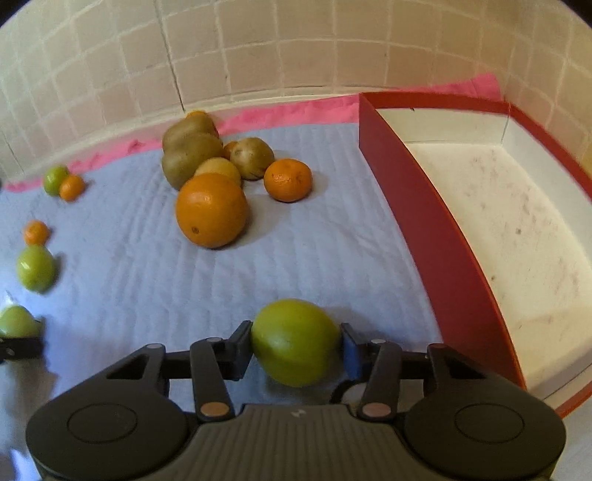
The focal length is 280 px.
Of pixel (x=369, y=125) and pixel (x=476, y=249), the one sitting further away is pixel (x=369, y=125).
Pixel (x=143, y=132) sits 343 mm from the camera.
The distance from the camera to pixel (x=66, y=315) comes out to 173 mm.
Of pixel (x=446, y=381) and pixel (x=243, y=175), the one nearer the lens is pixel (x=446, y=381).
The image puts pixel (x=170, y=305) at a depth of 175 mm.
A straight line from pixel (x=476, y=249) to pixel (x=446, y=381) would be 165 mm long.
